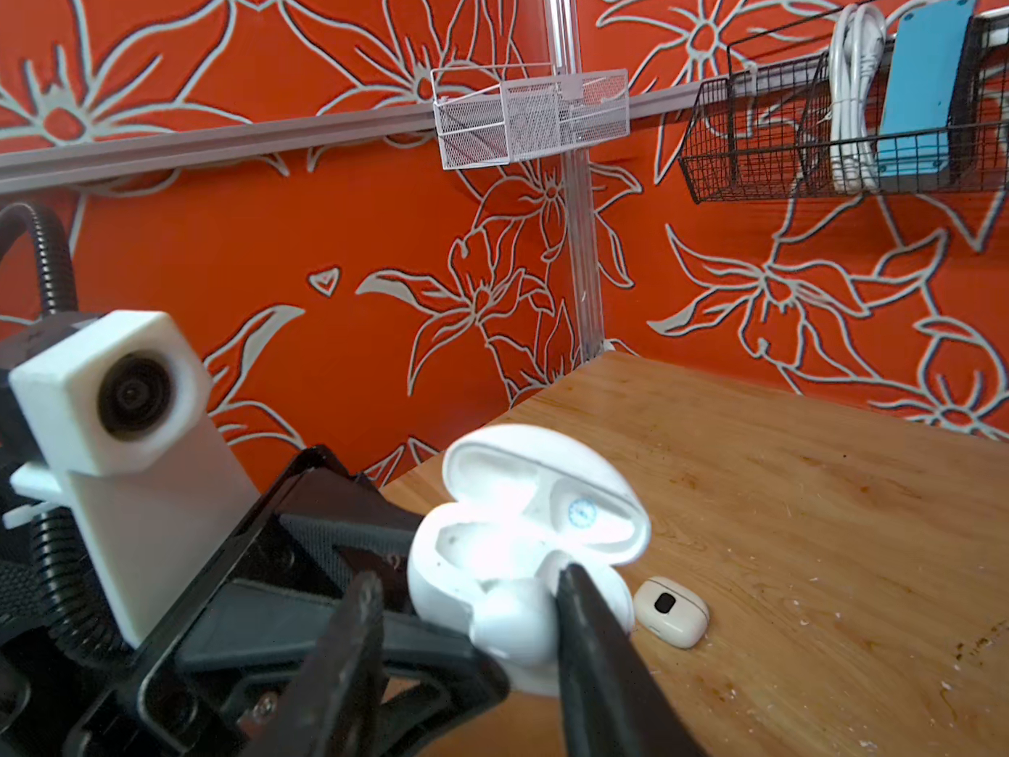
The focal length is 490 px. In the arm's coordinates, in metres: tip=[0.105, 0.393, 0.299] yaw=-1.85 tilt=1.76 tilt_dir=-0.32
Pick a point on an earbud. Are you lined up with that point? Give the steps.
Earbud: at (513, 632)
Where the gripper would land, going straight down: (473, 630)
Error right in the image ≈ 0.008 m
Error up in the image ≈ -0.002 m
Image right, in the arm's axes = (cos(yaw), sin(yaw)) = (cos(-1.85), sin(-1.85)) = (-0.276, -0.961)
Image up, in the arm's axes = (-sin(yaw), cos(yaw)) = (0.961, -0.276)
Move = error right * image right + error up * image up = 0.008 * (-0.276, -0.961) + (-0.002) * (0.961, -0.276) = (-0.004, -0.007) m
New position = tip + move = (0.105, 0.393) + (-0.004, -0.007) = (0.101, 0.386) m
Distance to move = sqrt((-0.004)^2 + (-0.007)^2) = 0.008 m
Lined up (within 0.02 m)? 0.008 < 0.02, so yes
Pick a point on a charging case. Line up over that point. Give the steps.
Charging case: at (547, 508)
Where the gripper would land, going straight down: (473, 630)
Error right in the image ≈ 0.019 m
Error up in the image ≈ 0.018 m
Image right, in the arm's axes = (cos(yaw), sin(yaw)) = (cos(-1.85), sin(-1.85)) = (-0.276, -0.961)
Image up, in the arm's axes = (-sin(yaw), cos(yaw)) = (0.961, -0.276)
Move = error right * image right + error up * image up = 0.019 * (-0.276, -0.961) + 0.018 * (0.961, -0.276) = (0.012, -0.023) m
New position = tip + move = (0.105, 0.393) + (0.012, -0.023) = (0.117, 0.370) m
Distance to move = sqrt(0.012^2 + (-0.023)^2) = 0.026 m
Lined up already (within 0.02 m)? 0.026 >= 0.02, so no
